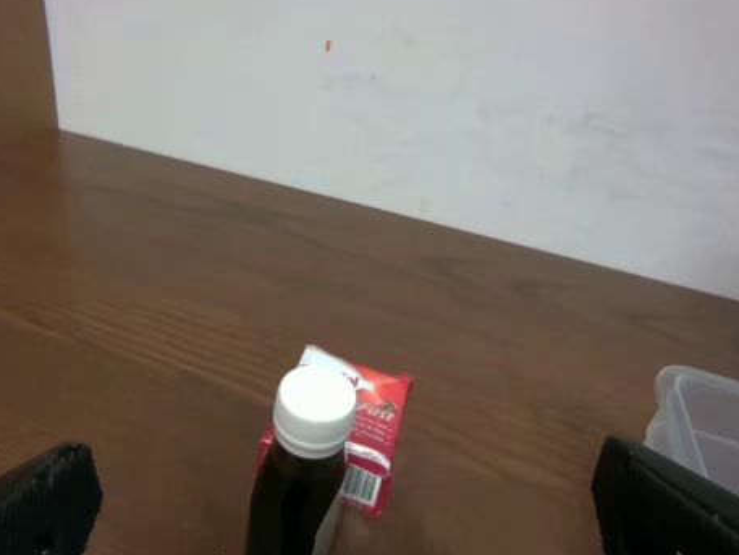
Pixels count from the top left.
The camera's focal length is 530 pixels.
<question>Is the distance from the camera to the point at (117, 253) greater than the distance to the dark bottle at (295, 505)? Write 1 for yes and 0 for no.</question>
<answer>1</answer>
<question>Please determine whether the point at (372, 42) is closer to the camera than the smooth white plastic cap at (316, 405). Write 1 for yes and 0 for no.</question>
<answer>0</answer>
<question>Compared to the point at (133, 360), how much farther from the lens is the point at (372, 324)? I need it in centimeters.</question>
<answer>8.7 cm</answer>
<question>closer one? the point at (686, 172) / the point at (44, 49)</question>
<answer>the point at (686, 172)</answer>
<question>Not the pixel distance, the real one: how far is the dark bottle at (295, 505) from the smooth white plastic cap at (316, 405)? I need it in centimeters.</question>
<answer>4.2 cm</answer>
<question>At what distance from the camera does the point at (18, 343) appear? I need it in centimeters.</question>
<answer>33.7 cm</answer>
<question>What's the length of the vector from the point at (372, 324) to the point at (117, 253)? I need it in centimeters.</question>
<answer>23.7 cm</answer>
